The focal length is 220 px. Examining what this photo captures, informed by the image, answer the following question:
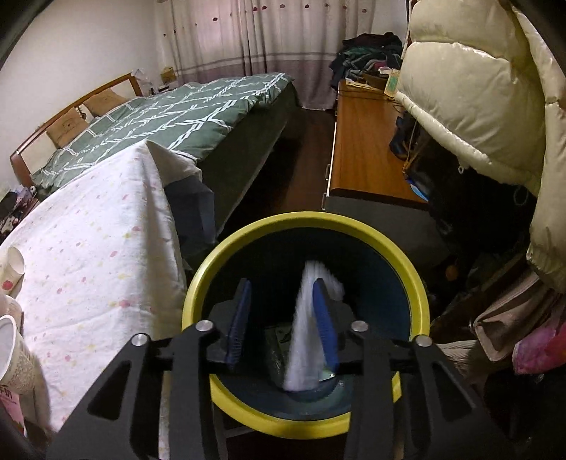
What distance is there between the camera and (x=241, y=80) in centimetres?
151.2

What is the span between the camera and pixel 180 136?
730mm

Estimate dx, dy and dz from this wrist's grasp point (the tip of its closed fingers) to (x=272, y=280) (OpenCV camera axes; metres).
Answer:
(-0.012, 0.030, 0.165)

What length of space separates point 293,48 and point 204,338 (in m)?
2.849

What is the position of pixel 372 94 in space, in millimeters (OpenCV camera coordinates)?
(578, -867, 1089)

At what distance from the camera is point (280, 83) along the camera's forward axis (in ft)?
4.621

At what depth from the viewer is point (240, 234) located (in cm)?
24.2

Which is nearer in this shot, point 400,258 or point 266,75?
point 400,258

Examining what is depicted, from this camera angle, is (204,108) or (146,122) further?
(146,122)

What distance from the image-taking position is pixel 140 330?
0.131 m

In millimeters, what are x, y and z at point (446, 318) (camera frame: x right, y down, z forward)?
(400, 209, 379)

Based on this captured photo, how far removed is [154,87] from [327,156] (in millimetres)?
2780

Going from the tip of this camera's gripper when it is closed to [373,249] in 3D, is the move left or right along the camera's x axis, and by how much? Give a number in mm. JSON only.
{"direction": "right", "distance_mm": 104}

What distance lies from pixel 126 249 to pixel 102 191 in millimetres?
150

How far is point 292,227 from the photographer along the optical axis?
0.258 m

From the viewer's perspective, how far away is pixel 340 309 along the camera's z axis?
0.089 meters

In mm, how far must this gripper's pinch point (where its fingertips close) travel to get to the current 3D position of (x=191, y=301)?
109

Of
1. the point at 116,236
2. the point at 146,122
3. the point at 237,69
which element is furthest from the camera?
the point at 237,69

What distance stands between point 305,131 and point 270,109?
96.9cm

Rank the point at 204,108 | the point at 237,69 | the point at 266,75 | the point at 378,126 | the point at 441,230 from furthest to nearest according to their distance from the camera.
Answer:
the point at 237,69 > the point at 266,75 > the point at 204,108 > the point at 378,126 > the point at 441,230

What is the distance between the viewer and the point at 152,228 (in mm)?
228

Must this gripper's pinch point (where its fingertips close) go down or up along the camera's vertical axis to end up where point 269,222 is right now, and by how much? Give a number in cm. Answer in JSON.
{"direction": "up", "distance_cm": 4.8}

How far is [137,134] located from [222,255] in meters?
1.207

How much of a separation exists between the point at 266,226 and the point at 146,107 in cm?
204.8

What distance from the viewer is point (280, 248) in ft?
0.887

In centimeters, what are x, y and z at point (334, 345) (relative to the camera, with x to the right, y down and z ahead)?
(1.9, 4.2, 7.0)
